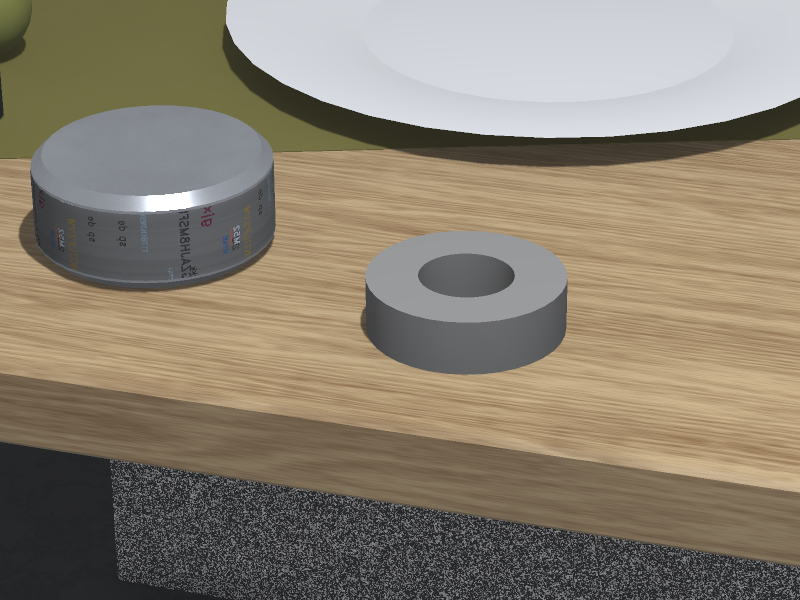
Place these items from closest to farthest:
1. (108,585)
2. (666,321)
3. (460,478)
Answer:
(460,478), (666,321), (108,585)

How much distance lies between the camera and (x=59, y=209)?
904 millimetres

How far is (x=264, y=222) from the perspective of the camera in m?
0.923

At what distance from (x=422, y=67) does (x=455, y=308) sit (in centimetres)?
23.8

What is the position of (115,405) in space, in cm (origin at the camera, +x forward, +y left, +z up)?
(85.3, 9.2, -3.4)

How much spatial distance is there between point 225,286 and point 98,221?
0.162 ft

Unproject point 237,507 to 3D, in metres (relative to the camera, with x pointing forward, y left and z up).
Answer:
(2.264, 0.139, -0.177)

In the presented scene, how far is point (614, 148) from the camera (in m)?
1.010

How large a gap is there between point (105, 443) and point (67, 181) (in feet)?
0.323

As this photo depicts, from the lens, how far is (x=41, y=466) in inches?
98.86

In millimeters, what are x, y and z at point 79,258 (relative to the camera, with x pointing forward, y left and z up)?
(907, 110, 14)

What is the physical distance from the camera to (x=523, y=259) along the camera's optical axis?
885mm

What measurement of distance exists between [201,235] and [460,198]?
11.5cm

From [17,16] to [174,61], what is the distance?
0.066 meters

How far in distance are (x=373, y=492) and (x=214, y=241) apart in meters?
0.118

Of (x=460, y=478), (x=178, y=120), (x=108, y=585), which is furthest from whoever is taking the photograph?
(x=108, y=585)

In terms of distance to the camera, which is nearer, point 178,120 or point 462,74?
point 178,120

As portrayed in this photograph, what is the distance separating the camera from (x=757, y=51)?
3.522 ft

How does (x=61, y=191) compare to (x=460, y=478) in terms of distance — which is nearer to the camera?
(x=460, y=478)

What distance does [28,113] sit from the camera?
1042mm

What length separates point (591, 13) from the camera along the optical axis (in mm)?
1123

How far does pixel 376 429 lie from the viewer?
828mm

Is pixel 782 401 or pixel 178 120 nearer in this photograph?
pixel 782 401
